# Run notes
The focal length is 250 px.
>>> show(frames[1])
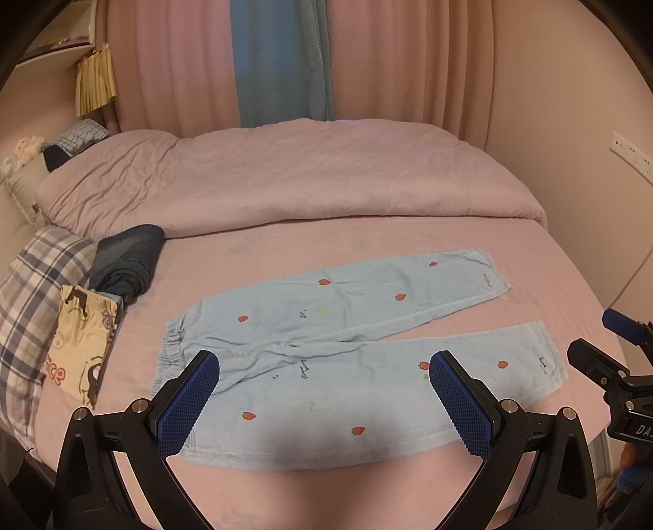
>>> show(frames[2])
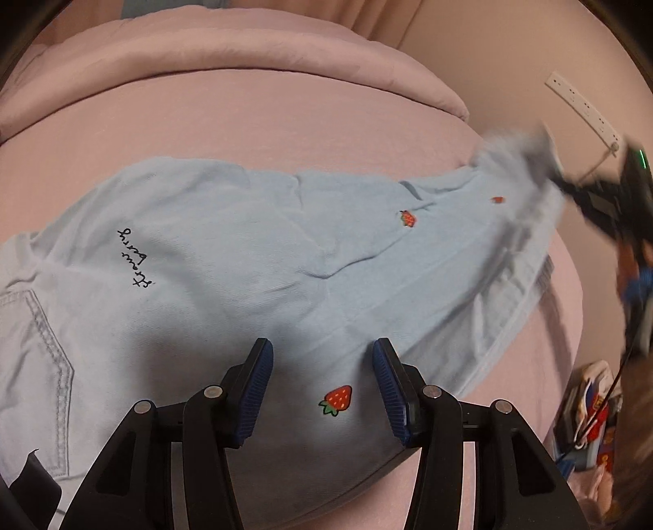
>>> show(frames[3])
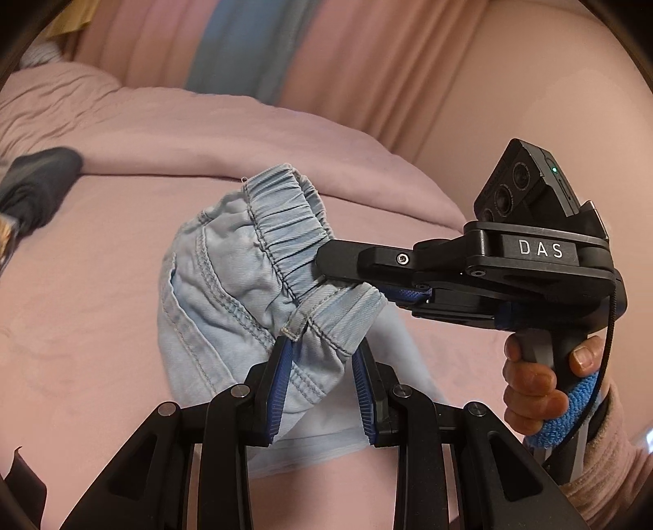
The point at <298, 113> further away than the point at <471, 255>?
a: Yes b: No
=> a: Yes
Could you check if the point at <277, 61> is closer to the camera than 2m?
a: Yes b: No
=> a: Yes
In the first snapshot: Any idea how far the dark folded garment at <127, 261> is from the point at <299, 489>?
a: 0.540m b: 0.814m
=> a: 0.540m
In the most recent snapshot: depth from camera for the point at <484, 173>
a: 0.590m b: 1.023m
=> b: 1.023m
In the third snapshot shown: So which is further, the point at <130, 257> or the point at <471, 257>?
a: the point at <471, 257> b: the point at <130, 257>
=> b: the point at <130, 257>
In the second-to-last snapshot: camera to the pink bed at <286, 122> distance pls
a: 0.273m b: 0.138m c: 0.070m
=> a: 0.273m
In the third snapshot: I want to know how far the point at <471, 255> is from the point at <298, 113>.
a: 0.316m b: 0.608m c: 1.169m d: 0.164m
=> c: 1.169m
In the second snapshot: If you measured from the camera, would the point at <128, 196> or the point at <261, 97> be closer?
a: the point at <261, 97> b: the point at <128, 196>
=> b: the point at <128, 196>
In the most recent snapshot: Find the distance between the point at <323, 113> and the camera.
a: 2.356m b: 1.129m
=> b: 1.129m
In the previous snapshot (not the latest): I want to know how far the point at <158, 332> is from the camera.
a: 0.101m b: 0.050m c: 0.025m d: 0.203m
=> a: 0.101m
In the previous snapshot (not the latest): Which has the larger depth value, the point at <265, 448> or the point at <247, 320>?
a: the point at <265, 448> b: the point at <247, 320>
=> b: the point at <247, 320>
